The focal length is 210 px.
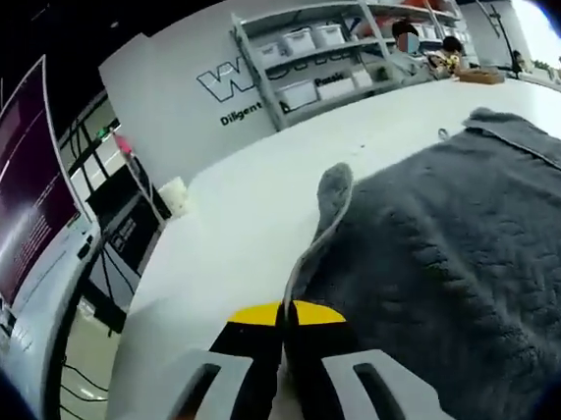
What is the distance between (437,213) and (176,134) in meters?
2.590

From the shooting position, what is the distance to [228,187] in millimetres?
499

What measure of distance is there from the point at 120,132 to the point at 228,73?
1501mm

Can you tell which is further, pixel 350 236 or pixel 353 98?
pixel 353 98

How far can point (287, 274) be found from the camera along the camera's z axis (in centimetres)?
19.3

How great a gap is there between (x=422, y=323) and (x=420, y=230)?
8.7 centimetres

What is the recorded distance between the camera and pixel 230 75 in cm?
206.5

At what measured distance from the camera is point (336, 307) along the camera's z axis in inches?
5.36

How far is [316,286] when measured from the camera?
0.161 m

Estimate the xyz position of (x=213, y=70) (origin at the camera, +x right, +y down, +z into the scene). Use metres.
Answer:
(-0.811, -1.678, 1.993)

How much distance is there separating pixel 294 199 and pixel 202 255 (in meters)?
0.159

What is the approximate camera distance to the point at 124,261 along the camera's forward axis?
140.0 centimetres

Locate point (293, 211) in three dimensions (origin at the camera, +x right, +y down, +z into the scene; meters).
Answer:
(0.017, 0.002, 0.285)

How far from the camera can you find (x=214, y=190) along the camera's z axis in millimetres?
532

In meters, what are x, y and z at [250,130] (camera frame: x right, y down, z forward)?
(-0.377, -0.982, 2.406)

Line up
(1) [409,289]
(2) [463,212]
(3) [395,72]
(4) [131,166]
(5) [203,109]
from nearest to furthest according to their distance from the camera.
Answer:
(1) [409,289] → (2) [463,212] → (3) [395,72] → (4) [131,166] → (5) [203,109]

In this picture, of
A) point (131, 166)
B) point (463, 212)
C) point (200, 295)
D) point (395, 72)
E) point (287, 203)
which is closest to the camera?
point (463, 212)

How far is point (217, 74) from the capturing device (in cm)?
202.7

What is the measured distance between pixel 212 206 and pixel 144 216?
82.76 inches

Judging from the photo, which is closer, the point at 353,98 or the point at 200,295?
the point at 200,295

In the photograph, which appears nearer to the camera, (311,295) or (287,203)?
(311,295)

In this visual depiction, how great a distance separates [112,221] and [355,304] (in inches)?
81.00

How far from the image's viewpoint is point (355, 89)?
2014mm
